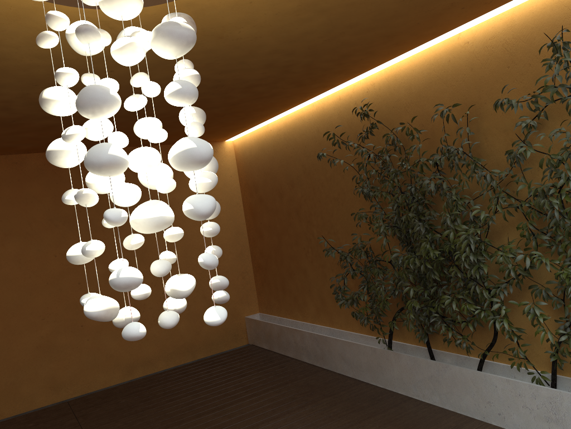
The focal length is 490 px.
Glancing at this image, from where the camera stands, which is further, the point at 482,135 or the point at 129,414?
the point at 129,414

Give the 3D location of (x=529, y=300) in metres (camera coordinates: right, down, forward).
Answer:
(1.79, 0.63, 3.63)

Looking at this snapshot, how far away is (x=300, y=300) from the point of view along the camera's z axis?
636 cm

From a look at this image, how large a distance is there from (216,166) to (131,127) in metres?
3.64

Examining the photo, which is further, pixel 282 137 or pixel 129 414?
pixel 282 137

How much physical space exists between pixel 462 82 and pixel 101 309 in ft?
10.7

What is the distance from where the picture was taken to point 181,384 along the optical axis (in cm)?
583

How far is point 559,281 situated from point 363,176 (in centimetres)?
222

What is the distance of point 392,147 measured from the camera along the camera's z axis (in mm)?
4594

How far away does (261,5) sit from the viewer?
277cm

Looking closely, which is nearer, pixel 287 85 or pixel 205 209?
pixel 205 209

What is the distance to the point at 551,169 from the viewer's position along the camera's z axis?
3.14 m

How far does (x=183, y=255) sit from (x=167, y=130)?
73.0 inches

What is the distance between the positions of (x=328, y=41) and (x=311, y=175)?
92.9 inches

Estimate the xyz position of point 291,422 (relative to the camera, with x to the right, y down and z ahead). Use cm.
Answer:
(6, 182, 432)

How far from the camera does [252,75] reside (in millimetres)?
4102

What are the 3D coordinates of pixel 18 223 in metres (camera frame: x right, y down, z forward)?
(-3.16, 0.10, 5.85)

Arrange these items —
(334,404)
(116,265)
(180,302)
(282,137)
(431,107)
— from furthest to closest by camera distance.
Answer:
1. (282,137)
2. (334,404)
3. (431,107)
4. (180,302)
5. (116,265)

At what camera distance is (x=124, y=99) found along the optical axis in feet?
13.9

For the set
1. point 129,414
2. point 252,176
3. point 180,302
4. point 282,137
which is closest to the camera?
point 180,302

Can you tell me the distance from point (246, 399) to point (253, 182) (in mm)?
3042

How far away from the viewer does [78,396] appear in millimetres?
6032

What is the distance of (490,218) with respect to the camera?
3385 millimetres
